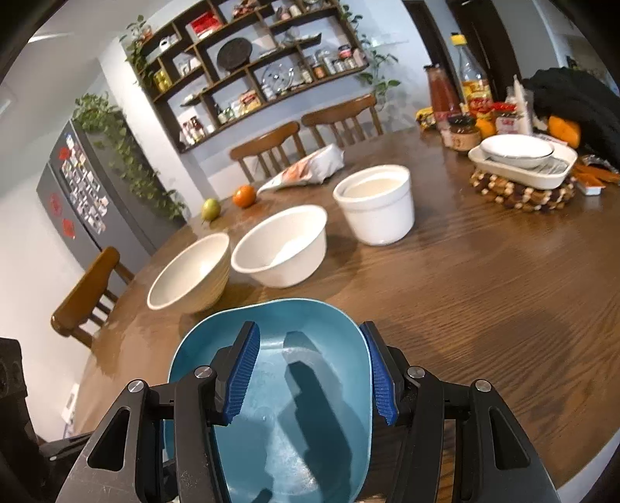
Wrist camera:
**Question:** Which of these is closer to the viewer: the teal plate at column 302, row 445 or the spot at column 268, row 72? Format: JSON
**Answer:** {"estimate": "teal plate at column 302, row 445"}

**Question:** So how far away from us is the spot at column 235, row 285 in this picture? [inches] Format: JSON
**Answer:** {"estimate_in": 12}

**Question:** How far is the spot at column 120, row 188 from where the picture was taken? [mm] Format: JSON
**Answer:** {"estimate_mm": 1054}

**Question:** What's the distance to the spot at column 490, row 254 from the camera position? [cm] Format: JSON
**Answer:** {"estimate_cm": 17}

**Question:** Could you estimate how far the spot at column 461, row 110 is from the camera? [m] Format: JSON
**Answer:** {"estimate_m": 0.36}

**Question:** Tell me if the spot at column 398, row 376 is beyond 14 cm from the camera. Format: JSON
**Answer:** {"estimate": false}

